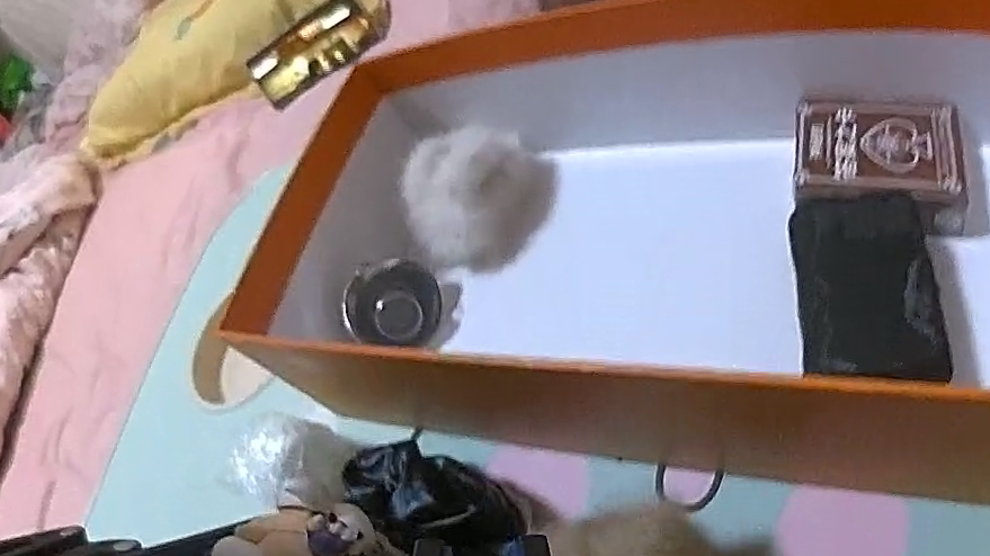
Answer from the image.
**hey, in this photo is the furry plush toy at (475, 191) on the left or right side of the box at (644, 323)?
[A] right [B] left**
[B] left

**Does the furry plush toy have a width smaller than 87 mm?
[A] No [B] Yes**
[B] Yes

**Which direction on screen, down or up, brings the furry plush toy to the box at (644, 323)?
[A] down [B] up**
[A] down

